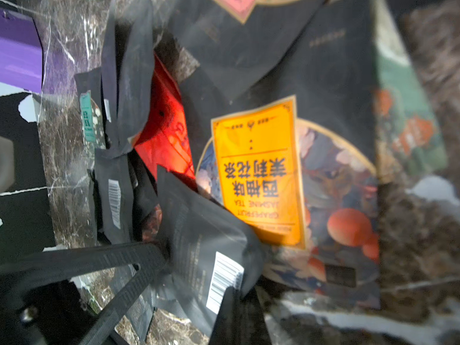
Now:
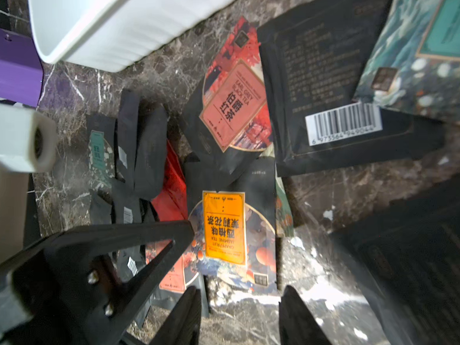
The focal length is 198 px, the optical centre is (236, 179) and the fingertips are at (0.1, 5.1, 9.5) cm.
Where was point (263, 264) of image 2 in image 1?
[344, 245]
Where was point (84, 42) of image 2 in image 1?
out of view
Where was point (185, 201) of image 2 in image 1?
[189, 147]
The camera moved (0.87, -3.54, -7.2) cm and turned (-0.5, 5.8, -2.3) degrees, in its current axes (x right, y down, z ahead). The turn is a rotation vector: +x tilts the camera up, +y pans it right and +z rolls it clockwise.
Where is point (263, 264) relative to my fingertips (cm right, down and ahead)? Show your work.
Same point in image 1: (344, 245)
Lens distortion: small
Corrected for the turn = (344, 245) rotated by (0.5, -5.8, 2.3) degrees = (317, 244)
Parallax in x = 317 − 263 = 54 px
Pixels from centre = 317 − 236 = 81 px
Depth = (focal length × move right − pixels from centre × move ahead) ÷ parallax = (198 × 0.87 − 81 × (-7.2)) ÷ 54 = (172.26 − (-583.2)) ÷ 54 = 755.46 ÷ 54 = 14.0 cm
Right of the camera ≈ 1.9 cm
Down from the camera ≈ 5.6 cm
Offset = (right, down, depth) − fingertips = (1.9, 5.6, 14.0) − (0.1, 5.1, 9.5) = (1.8, 0.5, 4.5) cm
Between the fingers? no
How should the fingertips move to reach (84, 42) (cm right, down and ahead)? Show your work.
Same point in image 1: out of view, so can't triangulate
Depth ≈ 15.1 cm
Right of the camera ≈ -11.7 cm
Down from the camera ≈ -9.8 cm
Offset = (right, down, depth) − fingertips = (-11.7, -9.8, 15.1) − (0.1, 5.1, 9.5) = (-11.8, -14.9, 5.6) cm
Between the fingers? no
